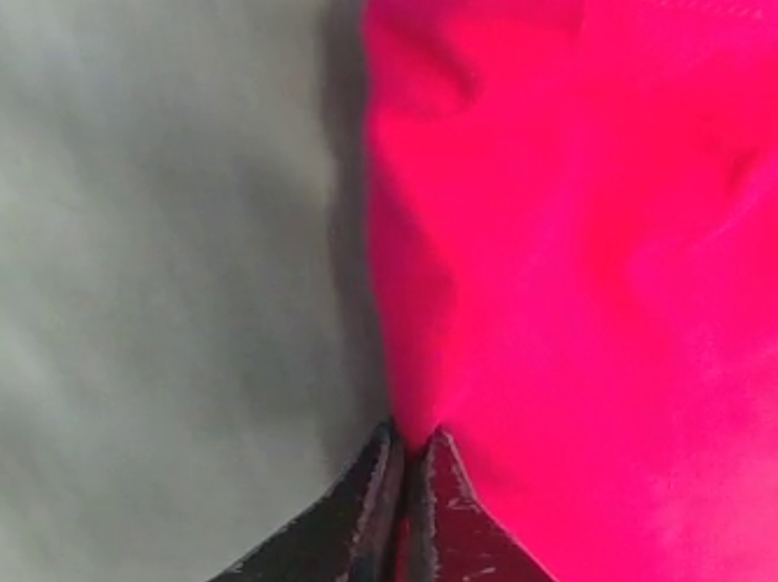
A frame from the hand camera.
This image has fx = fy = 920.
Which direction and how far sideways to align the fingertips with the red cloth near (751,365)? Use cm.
right by 7.2 cm

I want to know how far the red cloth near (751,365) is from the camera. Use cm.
20.2 cm

